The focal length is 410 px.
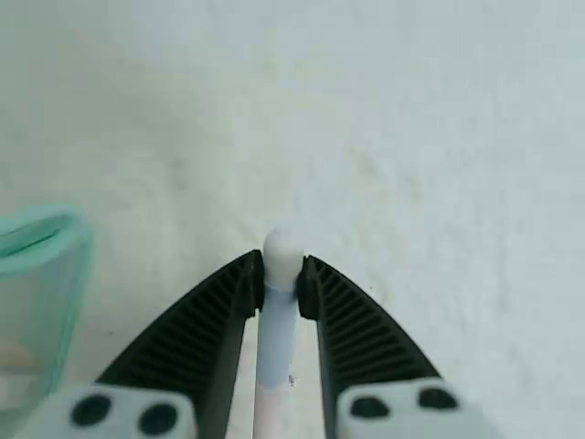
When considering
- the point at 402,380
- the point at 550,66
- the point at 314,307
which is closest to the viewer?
the point at 402,380

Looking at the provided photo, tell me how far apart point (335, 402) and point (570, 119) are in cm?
18.6

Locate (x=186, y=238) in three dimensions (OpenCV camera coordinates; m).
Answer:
(-0.055, 0.013, 0.223)

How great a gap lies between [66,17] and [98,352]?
0.595 feet

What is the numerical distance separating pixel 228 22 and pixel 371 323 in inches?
6.05

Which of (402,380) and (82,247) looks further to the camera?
(82,247)

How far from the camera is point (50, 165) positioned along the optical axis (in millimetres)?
218

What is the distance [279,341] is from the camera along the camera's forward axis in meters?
0.146

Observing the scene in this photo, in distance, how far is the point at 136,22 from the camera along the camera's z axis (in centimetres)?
19.5

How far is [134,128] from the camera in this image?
0.687 feet

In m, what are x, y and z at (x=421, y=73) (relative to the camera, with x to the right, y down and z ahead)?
(0.062, -0.065, 0.193)

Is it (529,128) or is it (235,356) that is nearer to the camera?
(235,356)

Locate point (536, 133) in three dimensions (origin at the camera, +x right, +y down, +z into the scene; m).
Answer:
(0.118, -0.038, 0.197)

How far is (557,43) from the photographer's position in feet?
0.612

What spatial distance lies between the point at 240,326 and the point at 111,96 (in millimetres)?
148

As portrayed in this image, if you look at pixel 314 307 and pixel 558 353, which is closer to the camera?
pixel 314 307

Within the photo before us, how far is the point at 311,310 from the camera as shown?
0.415ft

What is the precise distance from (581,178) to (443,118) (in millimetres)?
75

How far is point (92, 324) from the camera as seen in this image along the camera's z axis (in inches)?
9.49

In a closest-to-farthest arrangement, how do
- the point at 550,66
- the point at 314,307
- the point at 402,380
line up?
the point at 402,380
the point at 314,307
the point at 550,66

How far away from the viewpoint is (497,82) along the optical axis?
7.56 inches

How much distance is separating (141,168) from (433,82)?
150mm

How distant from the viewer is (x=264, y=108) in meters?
0.202
